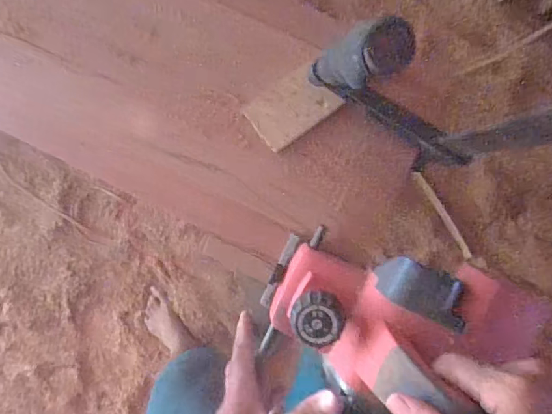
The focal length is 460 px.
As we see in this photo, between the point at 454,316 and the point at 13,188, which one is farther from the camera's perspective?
the point at 13,188

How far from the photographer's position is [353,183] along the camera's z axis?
16.98 inches

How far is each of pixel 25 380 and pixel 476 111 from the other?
4.392ft

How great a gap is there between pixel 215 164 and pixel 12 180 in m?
0.98

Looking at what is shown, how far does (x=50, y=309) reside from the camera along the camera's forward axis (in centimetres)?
119.6

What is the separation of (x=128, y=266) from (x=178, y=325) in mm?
203

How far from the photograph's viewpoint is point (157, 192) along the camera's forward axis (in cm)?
43.9

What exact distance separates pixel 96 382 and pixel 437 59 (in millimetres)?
1226

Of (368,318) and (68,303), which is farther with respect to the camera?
(68,303)

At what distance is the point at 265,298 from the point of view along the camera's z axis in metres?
0.43

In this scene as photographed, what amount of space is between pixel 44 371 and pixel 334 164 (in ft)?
3.59

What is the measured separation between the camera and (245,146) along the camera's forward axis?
0.43 m

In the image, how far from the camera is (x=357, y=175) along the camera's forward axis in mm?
431

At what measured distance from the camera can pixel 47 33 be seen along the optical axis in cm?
43.9

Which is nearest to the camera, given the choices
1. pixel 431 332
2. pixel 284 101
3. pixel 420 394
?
pixel 420 394

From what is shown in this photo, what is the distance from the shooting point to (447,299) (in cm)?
35.4

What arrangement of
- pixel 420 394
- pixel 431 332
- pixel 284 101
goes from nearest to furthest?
1. pixel 420 394
2. pixel 431 332
3. pixel 284 101

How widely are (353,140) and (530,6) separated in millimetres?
895

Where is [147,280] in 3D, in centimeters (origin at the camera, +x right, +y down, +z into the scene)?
(-33.8, 19.4, 120.3)

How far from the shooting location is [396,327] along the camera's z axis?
33.5 cm

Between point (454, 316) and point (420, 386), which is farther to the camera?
point (454, 316)

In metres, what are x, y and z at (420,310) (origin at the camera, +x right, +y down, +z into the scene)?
(0.111, 0.079, 0.352)

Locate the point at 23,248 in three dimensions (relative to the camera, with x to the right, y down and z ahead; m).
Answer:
(-0.665, 0.109, 1.203)
